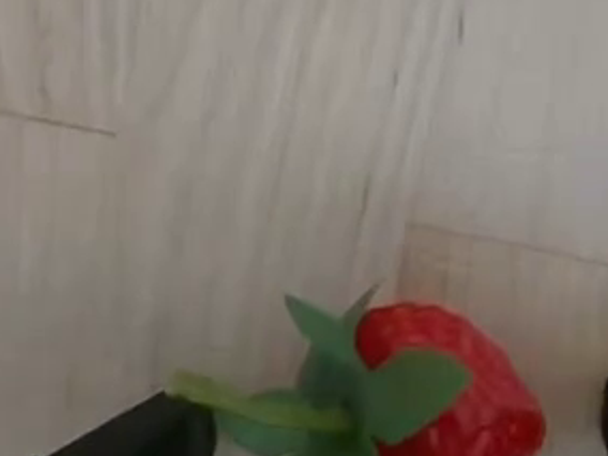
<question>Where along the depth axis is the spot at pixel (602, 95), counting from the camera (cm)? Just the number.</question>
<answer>10.6</answer>
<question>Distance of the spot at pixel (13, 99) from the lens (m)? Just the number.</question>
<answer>0.110</answer>
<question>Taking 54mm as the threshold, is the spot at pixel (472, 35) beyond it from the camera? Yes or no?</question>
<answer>yes</answer>
